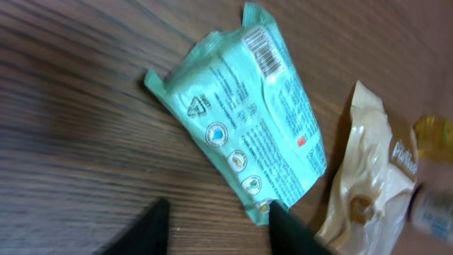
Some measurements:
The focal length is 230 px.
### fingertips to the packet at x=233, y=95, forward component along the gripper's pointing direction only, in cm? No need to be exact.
4 cm

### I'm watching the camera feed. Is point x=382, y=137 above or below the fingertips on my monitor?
above

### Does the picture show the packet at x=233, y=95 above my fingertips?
yes

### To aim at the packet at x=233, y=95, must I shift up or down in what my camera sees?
up

